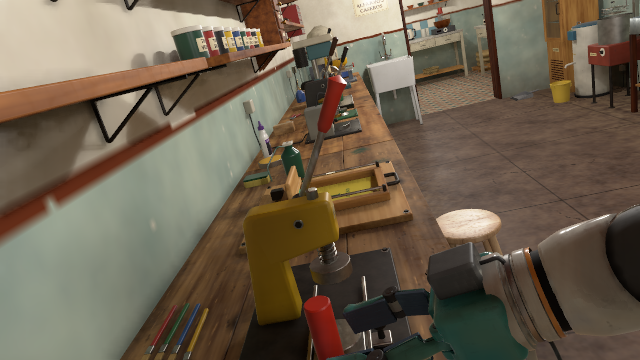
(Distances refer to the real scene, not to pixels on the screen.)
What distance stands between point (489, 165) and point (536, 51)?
2.93 meters

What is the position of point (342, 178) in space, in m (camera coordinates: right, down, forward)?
(0.071, -0.005, 1.383)

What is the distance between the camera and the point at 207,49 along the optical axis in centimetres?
120.2

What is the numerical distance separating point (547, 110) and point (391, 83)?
1.80m

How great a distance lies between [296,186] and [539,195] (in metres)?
2.31

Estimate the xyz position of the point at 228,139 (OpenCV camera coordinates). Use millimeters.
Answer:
(-367, -162, 1769)

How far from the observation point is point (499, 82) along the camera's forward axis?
5923mm

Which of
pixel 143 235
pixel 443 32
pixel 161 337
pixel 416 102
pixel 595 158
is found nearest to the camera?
pixel 161 337

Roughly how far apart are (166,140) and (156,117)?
68 mm

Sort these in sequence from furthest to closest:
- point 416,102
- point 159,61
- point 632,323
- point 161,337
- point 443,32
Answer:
1. point 443,32
2. point 416,102
3. point 159,61
4. point 161,337
5. point 632,323

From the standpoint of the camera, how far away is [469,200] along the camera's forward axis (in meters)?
3.19

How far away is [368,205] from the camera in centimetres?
116.6

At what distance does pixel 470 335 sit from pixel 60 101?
16.50 inches

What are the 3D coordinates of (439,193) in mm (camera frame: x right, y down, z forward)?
(933, 105, 3441)

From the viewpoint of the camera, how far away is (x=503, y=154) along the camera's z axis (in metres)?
3.92

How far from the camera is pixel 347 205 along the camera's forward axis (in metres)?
1.17

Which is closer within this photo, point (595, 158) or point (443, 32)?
point (595, 158)

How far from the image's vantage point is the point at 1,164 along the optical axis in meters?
0.64

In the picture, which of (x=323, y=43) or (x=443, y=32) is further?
(x=443, y=32)

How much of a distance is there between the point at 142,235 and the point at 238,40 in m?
0.91

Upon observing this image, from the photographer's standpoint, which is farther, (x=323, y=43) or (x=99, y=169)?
(x=323, y=43)

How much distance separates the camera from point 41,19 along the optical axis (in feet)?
2.62

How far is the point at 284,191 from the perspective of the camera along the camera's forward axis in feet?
4.49
